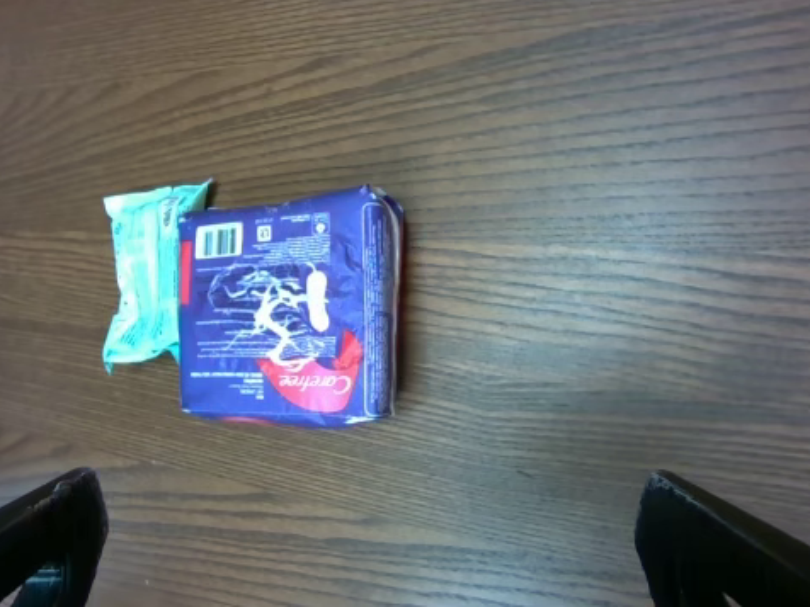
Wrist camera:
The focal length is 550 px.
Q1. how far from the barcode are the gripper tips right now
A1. 242 millimetres.

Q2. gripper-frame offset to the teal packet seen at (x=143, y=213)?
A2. Left: 155 millimetres, down: 32 millimetres and forward: 293 millimetres.

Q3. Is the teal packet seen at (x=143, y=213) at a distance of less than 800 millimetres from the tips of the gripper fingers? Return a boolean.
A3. True

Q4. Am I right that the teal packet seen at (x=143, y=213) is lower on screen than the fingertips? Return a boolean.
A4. False.

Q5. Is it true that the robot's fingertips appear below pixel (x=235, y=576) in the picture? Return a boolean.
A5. False.

